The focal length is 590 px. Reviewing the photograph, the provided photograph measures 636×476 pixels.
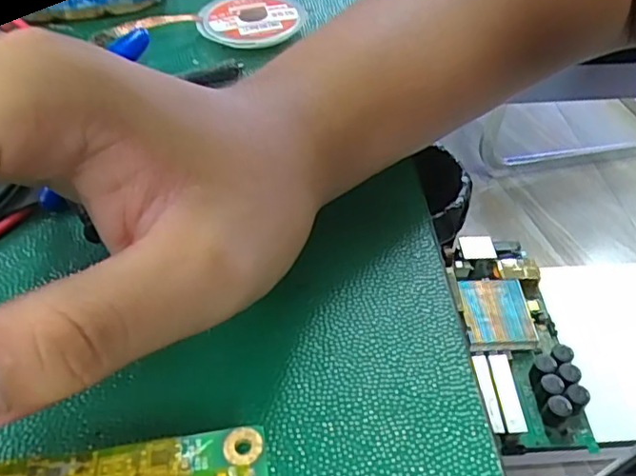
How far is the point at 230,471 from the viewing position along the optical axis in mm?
110

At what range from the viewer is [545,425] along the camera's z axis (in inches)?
29.98

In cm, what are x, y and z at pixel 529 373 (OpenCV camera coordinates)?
(29.2, 18.7, 81.0)

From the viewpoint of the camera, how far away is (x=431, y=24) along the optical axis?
20.4 cm

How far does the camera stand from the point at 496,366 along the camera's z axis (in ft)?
2.601

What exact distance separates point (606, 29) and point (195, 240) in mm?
241

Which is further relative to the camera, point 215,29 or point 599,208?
point 599,208

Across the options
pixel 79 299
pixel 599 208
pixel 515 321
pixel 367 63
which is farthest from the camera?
pixel 599 208

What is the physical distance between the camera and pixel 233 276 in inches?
5.04

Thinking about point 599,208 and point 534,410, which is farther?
point 599,208

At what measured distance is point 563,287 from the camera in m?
0.910

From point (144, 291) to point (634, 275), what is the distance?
3.174ft

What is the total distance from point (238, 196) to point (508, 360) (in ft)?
2.493

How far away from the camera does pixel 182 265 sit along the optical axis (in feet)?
0.398

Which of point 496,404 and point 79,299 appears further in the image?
point 496,404

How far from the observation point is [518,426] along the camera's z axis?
2.398 feet

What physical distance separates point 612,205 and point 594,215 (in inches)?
2.60

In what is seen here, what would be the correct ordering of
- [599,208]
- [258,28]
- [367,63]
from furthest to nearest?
[599,208] → [258,28] → [367,63]

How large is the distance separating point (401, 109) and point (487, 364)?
677 mm

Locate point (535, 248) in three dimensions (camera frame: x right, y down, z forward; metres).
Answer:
(0.466, 0.023, 1.255)

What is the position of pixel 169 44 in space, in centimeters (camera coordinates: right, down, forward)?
(-7.3, -9.6, 29.2)

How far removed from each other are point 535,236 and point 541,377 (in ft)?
1.808

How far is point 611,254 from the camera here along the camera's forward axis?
50.93 inches
